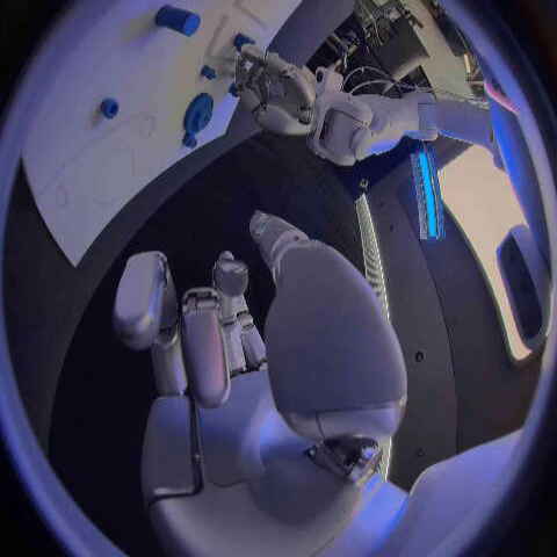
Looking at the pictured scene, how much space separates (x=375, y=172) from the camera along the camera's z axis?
231.4 cm

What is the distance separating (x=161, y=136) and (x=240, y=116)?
29.7 centimetres

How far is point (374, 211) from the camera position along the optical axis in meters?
2.107

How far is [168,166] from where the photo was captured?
21.4 cm

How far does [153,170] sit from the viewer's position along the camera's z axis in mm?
181

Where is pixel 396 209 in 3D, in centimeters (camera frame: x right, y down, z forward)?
(173.3, -78.1, 173.9)

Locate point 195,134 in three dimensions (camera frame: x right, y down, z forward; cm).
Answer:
(-13.4, -19.8, 20.5)

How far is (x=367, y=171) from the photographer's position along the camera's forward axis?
236.6 centimetres

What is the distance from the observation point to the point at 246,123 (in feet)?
1.395

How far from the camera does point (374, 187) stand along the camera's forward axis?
2381 millimetres

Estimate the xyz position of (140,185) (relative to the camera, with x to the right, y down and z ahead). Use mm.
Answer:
(-202, -113, 170)

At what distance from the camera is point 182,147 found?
0.715 ft

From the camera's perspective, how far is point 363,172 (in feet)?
7.889
